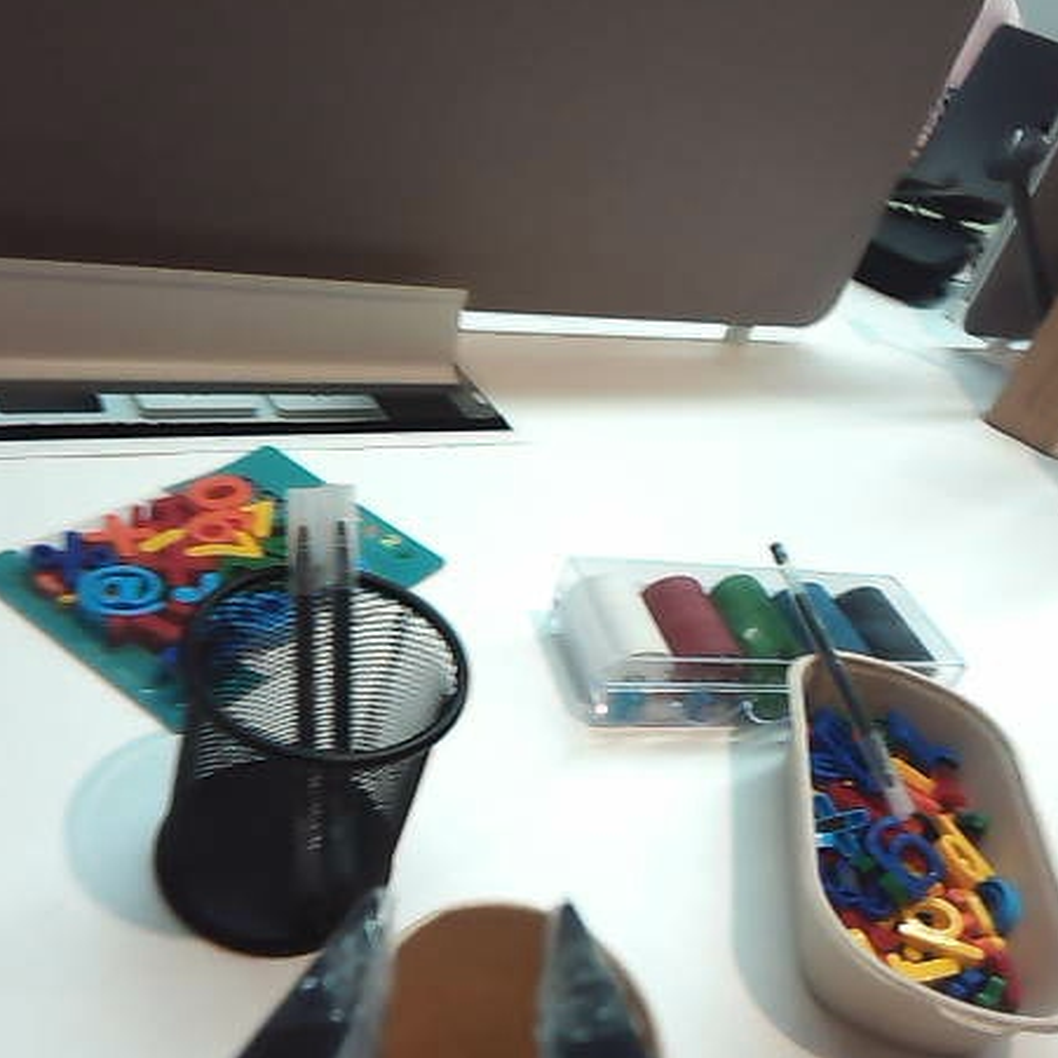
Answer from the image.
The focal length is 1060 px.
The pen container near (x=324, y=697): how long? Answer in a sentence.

The span of the pen container near (x=324, y=697) along its longest direction is 12.1 cm.

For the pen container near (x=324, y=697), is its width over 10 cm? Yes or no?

no

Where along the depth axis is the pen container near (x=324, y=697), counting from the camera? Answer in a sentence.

From where the picture was taken, the pen container near (x=324, y=697) is about 36.2 cm away.

